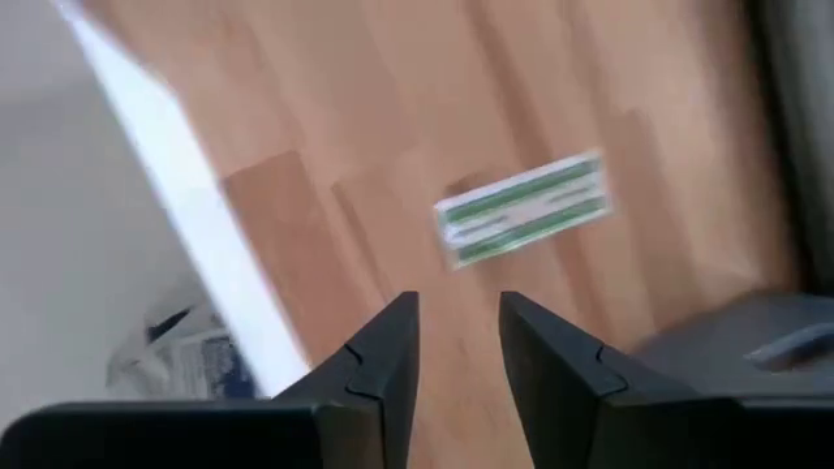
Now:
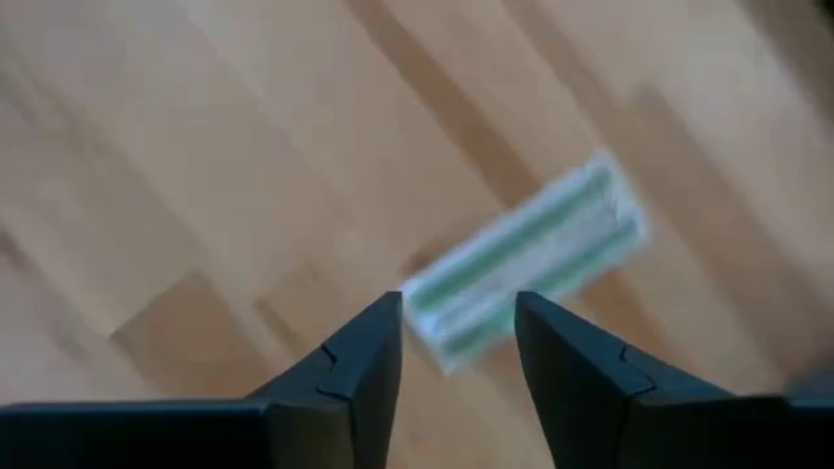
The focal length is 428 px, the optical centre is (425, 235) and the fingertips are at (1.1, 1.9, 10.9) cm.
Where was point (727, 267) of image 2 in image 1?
[648, 249]
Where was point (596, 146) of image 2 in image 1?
[594, 143]
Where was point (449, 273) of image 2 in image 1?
[473, 203]
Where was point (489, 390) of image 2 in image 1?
[478, 288]
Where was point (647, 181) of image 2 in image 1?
[618, 178]
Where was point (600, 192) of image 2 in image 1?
[587, 174]
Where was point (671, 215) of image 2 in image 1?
[625, 204]
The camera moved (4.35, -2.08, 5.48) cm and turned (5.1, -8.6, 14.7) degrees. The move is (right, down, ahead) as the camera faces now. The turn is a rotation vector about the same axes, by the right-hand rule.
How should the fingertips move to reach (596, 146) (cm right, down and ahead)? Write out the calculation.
In image 1: (594, 143)
Lens distortion: small
With the camera's turn undone = (594, 143) rotated by (-5.1, 8.6, -14.7) degrees = (642, 127)
Shift in x = 642 - 596 = 46 px
Pixels from centre = 642 - 425 = 217 px
Depth = (focal length × move right - pixels from centre × move ahead) / shift = (428 × 4.35 - 217 × 5.48) / 46 = (1861.8 - 1189.16) / 46 = 672.64 / 46 = 14.6 cm
Right of the camera = (x - centre x) × depth / focal length = (596 - 425) × 14.6 / 428 = 5.8 cm
Down from the camera = (y - centre y) × depth / focal length = (146 - 235) × 14.6 / 428 = -3.0 cm
From the fingertips = (right, down, depth) - fingertips = (5.8, -3.0, 14.6) - (1.1, 1.9, 10.9) = (4.7, -4.9, 3.7) cm
If I closed now, would that point be between the fingertips? no
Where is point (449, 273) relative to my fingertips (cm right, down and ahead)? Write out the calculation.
In image 1: (473, 203)
Lens distortion: small
With the camera's turn undone = (473, 203) rotated by (-5.1, 8.6, -14.7) degrees = (534, 221)
Shift in x = 534 - 449 = 85 px
Pixels from centre = 534 - 425 = 109 px
Depth = (focal length × move right - pixels from centre × move ahead) / shift = (428 × 4.35 - 109 × 5.48) / 85 = (1861.8 - 597.32) / 85 = 1264.48 / 85 = 14.9 cm
Right of the camera = (x - centre x) × depth / focal length = (449 - 425) × 14.9 / 428 = 0.8 cm
Down from the camera = (y - centre y) × depth / focal length = (273 - 235) × 14.9 / 428 = 1.3 cm
From the fingertips = (right, down, depth) - fingertips = (0.8, 1.3, 14.9) - (1.1, 1.9, 10.9) = (-0.3, -0.6, 4.0) cm
If I closed now, would that point be between the fingertips? no
